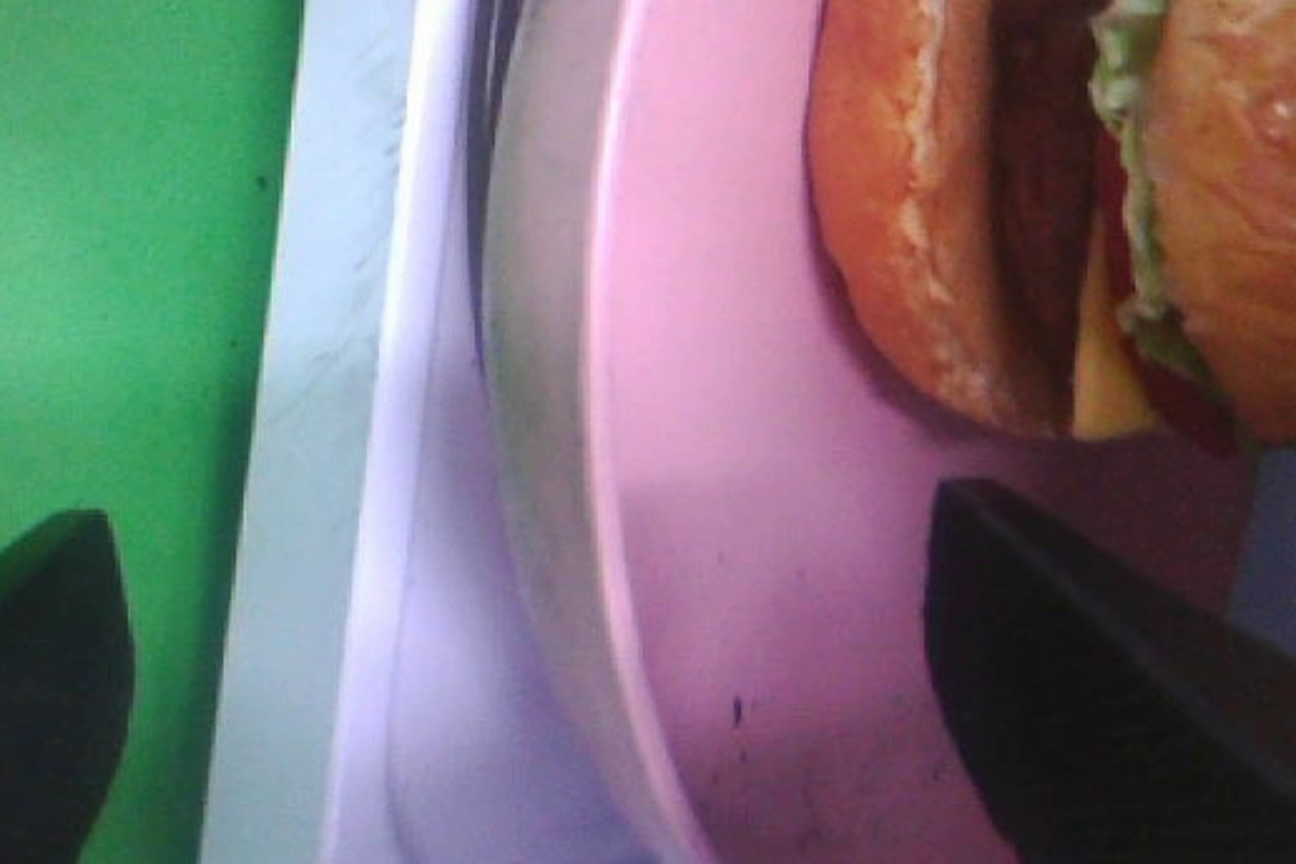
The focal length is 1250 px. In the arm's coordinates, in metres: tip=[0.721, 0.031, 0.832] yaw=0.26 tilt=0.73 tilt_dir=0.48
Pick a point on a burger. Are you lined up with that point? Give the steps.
Burger: at (1058, 114)
Spot straight below the gripper: (113, 374)
Offset right in the image ≈ 0.103 m
Offset up in the image ≈ 0.039 m
Image right, in the arm's axes = (cos(yaw), sin(yaw)) = (cos(0.26), sin(0.26)) = (0.966, 0.257)
Image up, in the arm's axes = (-sin(yaw), cos(yaw)) = (-0.257, 0.966)
Move = offset right × image right + offset up × image up = 0.103 × (0.966, 0.257) + 0.039 × (-0.257, 0.966) = (0.089, 0.064) m
Goal = tip + move = (0.721, 0.031) + (0.089, 0.064) = (0.810, 0.095) m
Length of the move = √(0.089² + 0.064²) = 0.110 m
Lined up (within 0.02 m)? 0.110 ≥ 0.02, so no
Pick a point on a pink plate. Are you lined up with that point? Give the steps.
Pink plate: at (719, 465)
Spot straight below the gripper: (113, 374)
Offset right in the image ≈ 0.068 m
Offset up in the image ≈ -0.014 m
Image right, in the arm's axes = (cos(yaw), sin(yaw)) = (cos(0.26), sin(0.26)) = (0.966, 0.257)
Image up, in the arm's axes = (-sin(yaw), cos(yaw)) = (-0.257, 0.966)
Move = offset right × image right + offset up × image up = 0.068 × (0.966, 0.257) + (-0.014) × (-0.257, 0.966) = (0.069, 0.004) m
Goal = tip + move = (0.721, 0.031) + (0.069, 0.004) = (0.790, 0.035) m
Length of the move = √(0.069² + 0.004²) = 0.069 m
Lined up (within 0.02 m)? 0.069 ≥ 0.02, so no
